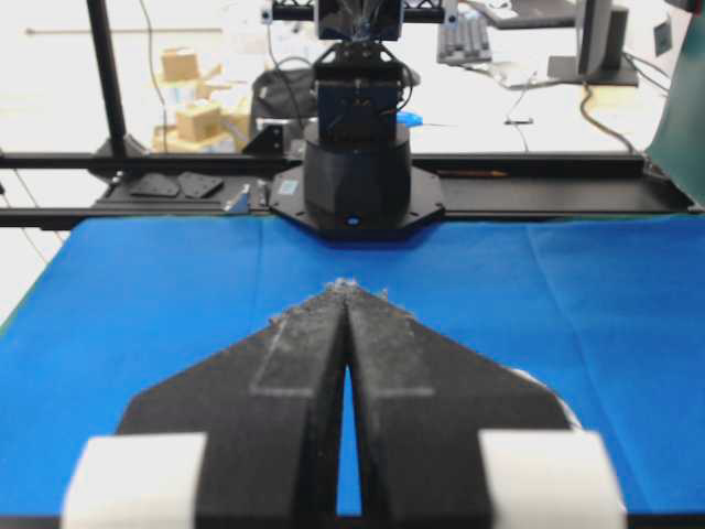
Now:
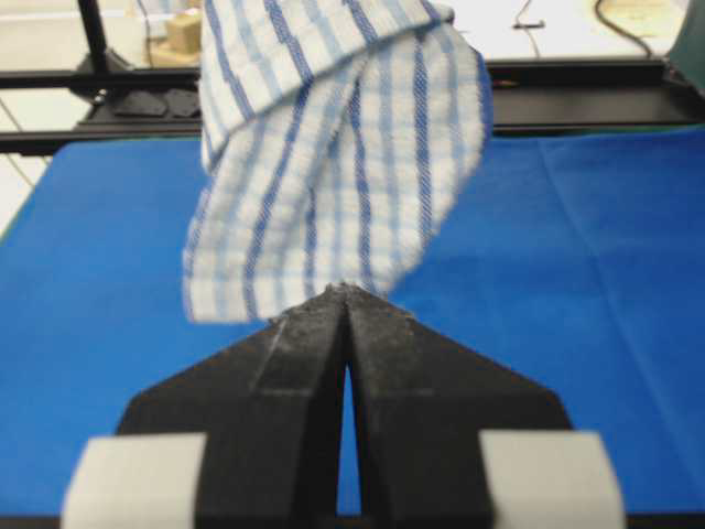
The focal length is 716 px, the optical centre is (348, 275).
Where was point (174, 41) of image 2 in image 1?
[183, 129]
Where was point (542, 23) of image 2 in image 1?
[531, 120]
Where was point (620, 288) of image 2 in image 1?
[601, 361]
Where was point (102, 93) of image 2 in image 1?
[120, 174]
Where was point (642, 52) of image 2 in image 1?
[624, 148]
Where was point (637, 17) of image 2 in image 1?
[619, 115]
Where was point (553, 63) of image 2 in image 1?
[540, 156]
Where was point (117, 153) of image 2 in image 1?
[131, 229]
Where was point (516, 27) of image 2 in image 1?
[506, 123]
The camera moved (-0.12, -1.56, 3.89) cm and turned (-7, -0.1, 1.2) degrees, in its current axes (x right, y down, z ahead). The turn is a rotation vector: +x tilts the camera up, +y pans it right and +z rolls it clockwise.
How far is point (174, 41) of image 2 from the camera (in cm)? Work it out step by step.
Match in image 1: (183, 129)
Lens distortion: small
Without the rotation = (183, 129) rotated by (7, 0.1, -1.2) degrees = (175, 39)
Disparity in y = 39 - 41 = -2 px, too small to triangulate
Depth ≈ 290.8 cm
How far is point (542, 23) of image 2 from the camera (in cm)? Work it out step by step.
Match in image 1: (531, 120)
Lens distortion: small
Without the rotation = (531, 120) rotated by (7, 0.1, -1.2) degrees = (534, 21)
Disparity in x = 534 - 542 = -8 px, too small to triangulate
Depth ≈ 111.6 cm
